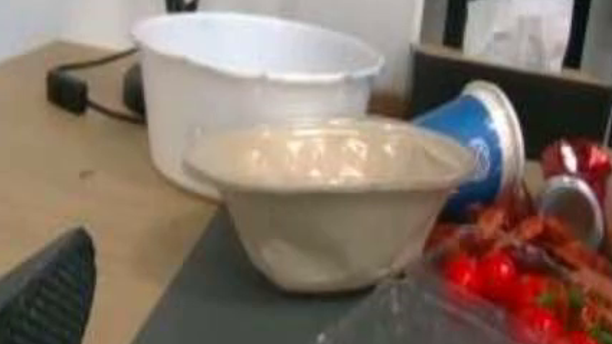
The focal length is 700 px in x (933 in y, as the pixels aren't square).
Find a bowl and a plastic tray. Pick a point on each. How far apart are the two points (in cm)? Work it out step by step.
Bowl: at (333, 203), depth ≈ 41.9 cm
Plastic tray: at (409, 333), depth ≈ 41.6 cm
Gap across the image ≈ 7.3 cm
Depth gap = 41.9 - 41.6 = 0.3 cm
Straight-line distance = √(gap across the image² + depth gap²) = √(7.3² + 0.3²) = 7.3 cm
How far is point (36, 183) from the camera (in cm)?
55.4
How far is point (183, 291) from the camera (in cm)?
44.5
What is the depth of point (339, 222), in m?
0.427
